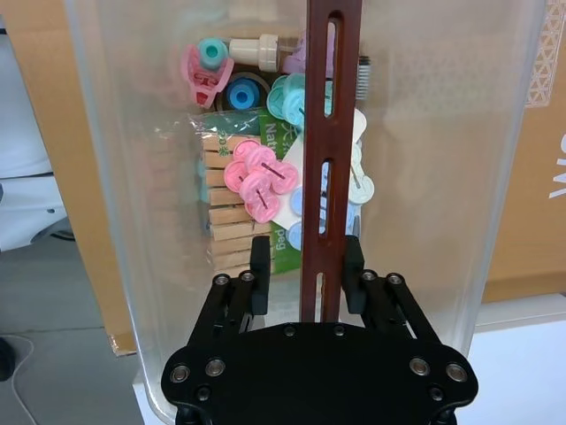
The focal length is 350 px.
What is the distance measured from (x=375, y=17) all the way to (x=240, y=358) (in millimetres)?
271

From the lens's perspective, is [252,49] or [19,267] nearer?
[252,49]

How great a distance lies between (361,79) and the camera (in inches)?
11.00

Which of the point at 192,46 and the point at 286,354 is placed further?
the point at 192,46

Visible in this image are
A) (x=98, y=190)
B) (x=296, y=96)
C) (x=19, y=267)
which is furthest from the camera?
(x=19, y=267)

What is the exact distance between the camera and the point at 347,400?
0.322ft

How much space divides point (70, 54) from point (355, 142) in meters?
0.233

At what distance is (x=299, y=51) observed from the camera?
0.263m

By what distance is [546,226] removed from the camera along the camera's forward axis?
37.6cm

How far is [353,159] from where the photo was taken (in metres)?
0.274

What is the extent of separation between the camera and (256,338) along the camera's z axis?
0.119 meters

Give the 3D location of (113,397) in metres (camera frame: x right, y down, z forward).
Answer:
(-0.500, 0.549, 1.027)

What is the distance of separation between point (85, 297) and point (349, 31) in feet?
3.210

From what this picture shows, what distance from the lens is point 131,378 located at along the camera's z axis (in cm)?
101.1

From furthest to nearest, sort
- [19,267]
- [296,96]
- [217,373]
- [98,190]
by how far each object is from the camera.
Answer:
[19,267] → [98,190] → [296,96] → [217,373]

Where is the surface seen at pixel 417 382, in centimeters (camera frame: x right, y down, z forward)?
(4.1, 5.1, 10.3)

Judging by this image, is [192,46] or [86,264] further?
[86,264]

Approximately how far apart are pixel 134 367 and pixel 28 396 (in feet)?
1.023

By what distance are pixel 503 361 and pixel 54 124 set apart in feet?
1.687

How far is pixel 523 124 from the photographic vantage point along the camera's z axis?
0.330 m

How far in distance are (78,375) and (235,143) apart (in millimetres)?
1044

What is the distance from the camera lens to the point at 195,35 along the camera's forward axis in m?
0.254

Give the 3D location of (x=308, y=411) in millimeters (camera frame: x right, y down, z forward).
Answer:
(8, 55, 95)
